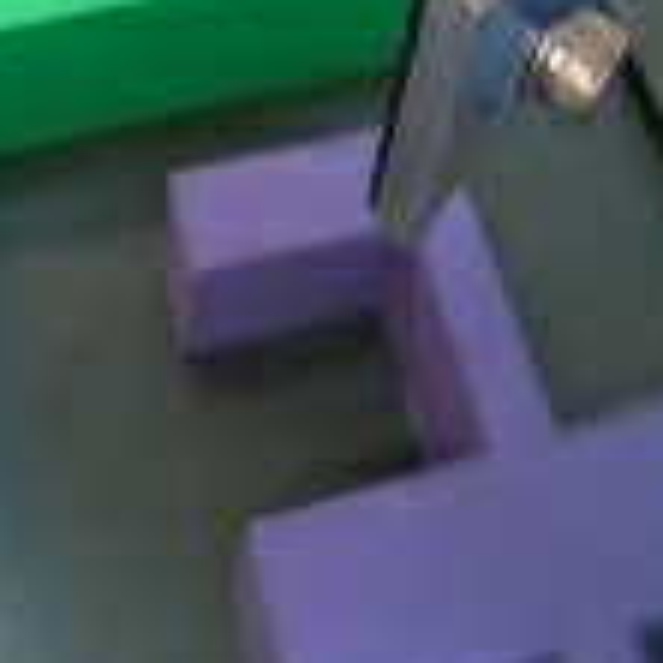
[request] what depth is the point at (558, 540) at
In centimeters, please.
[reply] 20 cm
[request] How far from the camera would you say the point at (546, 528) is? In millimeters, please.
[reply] 198 mm
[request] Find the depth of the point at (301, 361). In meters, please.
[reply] 0.23 m
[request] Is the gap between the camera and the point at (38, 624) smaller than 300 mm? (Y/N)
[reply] Y
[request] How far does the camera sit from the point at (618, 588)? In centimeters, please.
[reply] 20 cm
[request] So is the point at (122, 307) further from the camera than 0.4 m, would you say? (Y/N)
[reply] N
